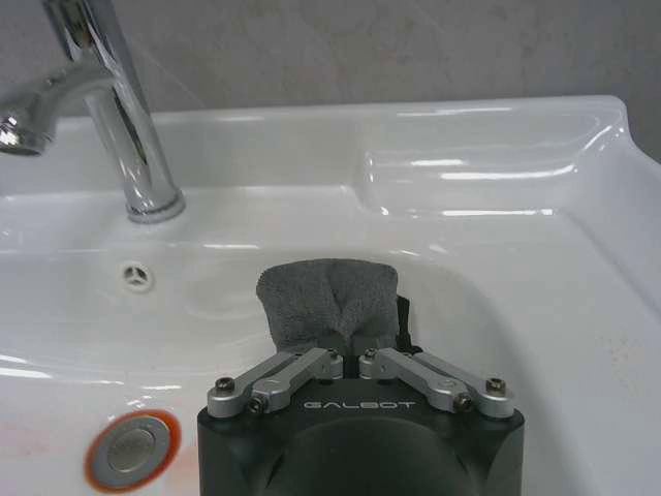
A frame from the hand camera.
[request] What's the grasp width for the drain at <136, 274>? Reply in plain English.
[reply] A grasp on the drain at <136, 274> requires a jaw opening of about 0.026 m.
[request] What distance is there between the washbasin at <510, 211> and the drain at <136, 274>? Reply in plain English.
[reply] Measured in 3D, the distance from the washbasin at <510, 211> to the drain at <136, 274> is 0.296 m.
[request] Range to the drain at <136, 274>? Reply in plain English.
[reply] The depth of the drain at <136, 274> is 0.317 m.
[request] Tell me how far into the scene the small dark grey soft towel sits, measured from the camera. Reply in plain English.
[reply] The range from the camera to the small dark grey soft towel is 0.218 m.
